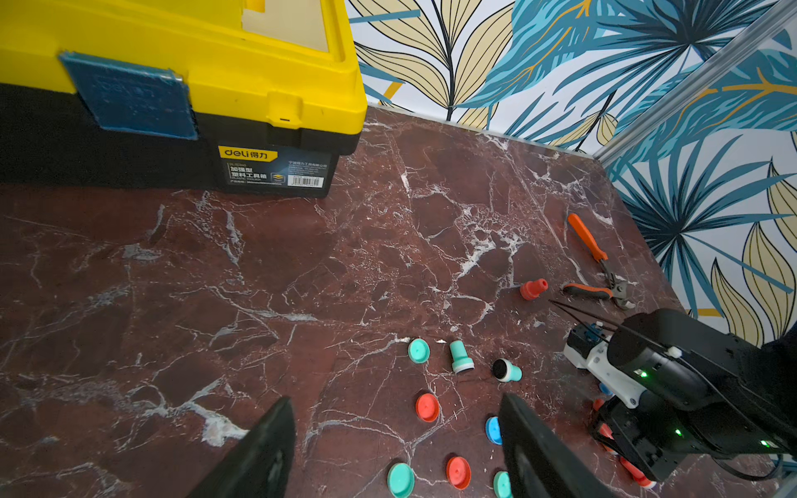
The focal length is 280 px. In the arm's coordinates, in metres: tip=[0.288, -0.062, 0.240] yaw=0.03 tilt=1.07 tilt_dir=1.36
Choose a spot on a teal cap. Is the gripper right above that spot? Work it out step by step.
Teal cap: pixel (399, 476)
Going straight down, the gripper lands at: (306, 423)
Error right in the picture ≈ 0.098 m
Error up in the picture ≈ -0.042 m
Picture right, in the arm's axes = (cos(yaw), sin(yaw)) = (cos(0.03), sin(0.03)) = (1.000, 0.030)
Picture up, in the arm's axes = (-sin(yaw), cos(yaw)) = (-0.030, 1.000)
Move = error right * picture right + error up * picture up = 0.098 * (1.000, 0.030) + (-0.042) * (-0.030, 1.000) = (0.099, -0.039) m
Target = tip + move = (0.288, -0.062) + (0.099, -0.039) = (0.387, -0.101) m
Distance to move = sqrt(0.099^2 + (-0.039)^2) = 0.106 m
Lined up (within 0.02 m)? 0.106 >= 0.02, so no
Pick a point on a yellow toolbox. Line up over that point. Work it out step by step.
Yellow toolbox: pixel (197, 94)
Going straight down, the gripper lands at: (306, 423)
Error right in the picture ≈ -0.136 m
Error up in the picture ≈ 0.202 m
Picture right, in the arm's axes = (cos(yaw), sin(yaw)) = (cos(0.03), sin(0.03)) = (1.000, 0.030)
Picture up, in the arm's axes = (-sin(yaw), cos(yaw)) = (-0.030, 1.000)
Move = error right * picture right + error up * picture up = -0.136 * (1.000, 0.030) + 0.202 * (-0.030, 1.000) = (-0.142, 0.198) m
Target = tip + move = (0.288, -0.062) + (-0.142, 0.198) = (0.146, 0.136) m
Distance to move = sqrt((-0.142)^2 + 0.198^2) = 0.244 m
Lined up already (within 0.02 m)? 0.244 >= 0.02, so no
